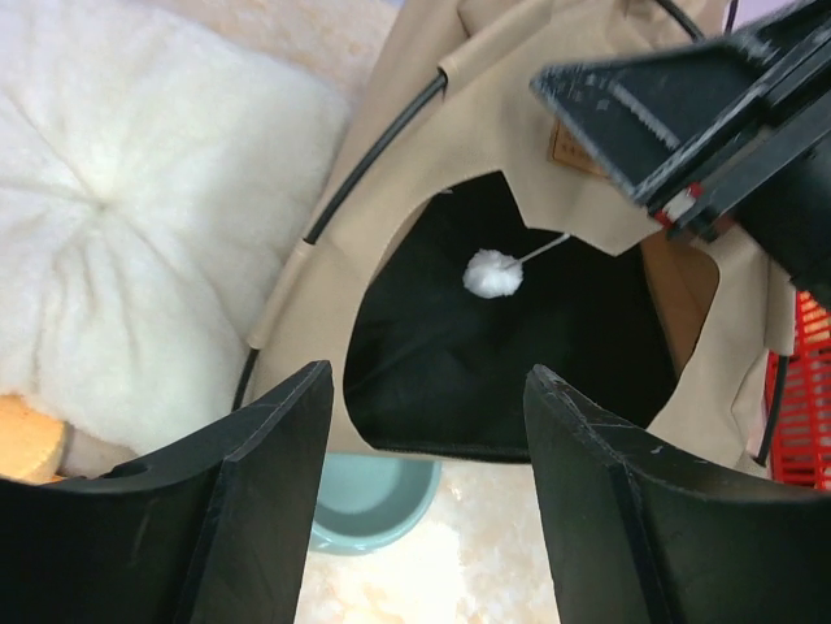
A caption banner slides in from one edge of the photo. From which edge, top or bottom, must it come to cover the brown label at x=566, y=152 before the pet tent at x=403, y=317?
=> Top
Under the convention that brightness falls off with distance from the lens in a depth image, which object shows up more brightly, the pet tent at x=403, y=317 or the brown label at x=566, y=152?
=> The brown label
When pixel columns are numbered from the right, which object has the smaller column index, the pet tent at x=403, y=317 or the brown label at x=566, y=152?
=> The brown label
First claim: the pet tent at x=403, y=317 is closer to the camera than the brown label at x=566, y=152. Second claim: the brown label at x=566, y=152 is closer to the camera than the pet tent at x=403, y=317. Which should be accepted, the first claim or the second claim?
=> The second claim
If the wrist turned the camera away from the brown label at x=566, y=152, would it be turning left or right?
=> Left
